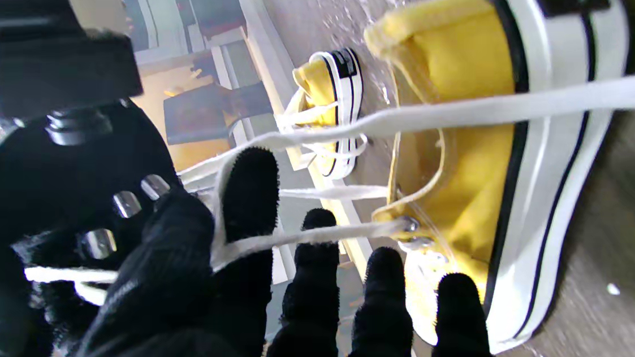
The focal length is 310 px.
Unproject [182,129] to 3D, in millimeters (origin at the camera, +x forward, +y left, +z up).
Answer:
(673, 298, 109)

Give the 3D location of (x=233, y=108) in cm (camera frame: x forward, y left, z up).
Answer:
(70.4, 19.3, 16.0)

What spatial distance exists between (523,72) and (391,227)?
68 mm

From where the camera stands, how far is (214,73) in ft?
2.506

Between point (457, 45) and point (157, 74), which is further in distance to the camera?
point (157, 74)

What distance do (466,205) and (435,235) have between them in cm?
2.1

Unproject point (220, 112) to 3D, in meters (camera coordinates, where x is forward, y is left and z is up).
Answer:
(0.697, 0.222, 0.150)

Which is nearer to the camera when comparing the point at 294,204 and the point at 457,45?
the point at 457,45

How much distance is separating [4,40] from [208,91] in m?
0.702

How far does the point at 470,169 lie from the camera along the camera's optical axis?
0.103m

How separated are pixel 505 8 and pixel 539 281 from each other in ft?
0.340

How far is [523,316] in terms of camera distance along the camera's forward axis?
138mm

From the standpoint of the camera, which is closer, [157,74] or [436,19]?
[436,19]

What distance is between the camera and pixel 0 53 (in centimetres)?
7.5

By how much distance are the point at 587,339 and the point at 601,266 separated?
41 millimetres

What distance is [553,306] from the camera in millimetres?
149

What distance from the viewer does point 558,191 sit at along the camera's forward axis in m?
0.102

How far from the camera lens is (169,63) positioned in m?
0.783

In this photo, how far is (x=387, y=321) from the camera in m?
0.104

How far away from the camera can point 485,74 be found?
3.42 inches
